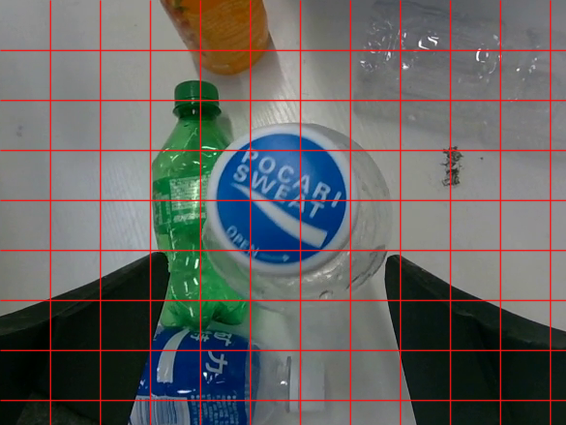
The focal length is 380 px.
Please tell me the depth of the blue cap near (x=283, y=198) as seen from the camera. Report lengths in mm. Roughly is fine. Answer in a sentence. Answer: The depth is 69 mm.
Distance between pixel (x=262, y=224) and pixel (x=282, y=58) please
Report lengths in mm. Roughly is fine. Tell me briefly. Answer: Straight line: 254 mm.
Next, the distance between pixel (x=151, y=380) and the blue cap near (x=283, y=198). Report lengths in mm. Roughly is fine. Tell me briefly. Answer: About 188 mm.
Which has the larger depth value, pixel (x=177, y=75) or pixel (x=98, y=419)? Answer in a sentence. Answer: My answer is pixel (x=177, y=75).
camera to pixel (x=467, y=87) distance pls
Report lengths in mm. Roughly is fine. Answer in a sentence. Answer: I'd say 275 mm.
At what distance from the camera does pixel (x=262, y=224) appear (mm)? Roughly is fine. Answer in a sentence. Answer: Its depth is about 69 mm.
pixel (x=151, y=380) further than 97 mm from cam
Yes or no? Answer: Yes.
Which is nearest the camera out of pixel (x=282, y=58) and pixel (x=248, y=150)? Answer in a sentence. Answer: That would be pixel (x=248, y=150).
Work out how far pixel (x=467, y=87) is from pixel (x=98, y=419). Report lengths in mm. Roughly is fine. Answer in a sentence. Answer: The distance is about 293 mm.
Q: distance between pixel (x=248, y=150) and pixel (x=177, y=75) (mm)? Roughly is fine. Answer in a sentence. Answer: It's about 257 mm.
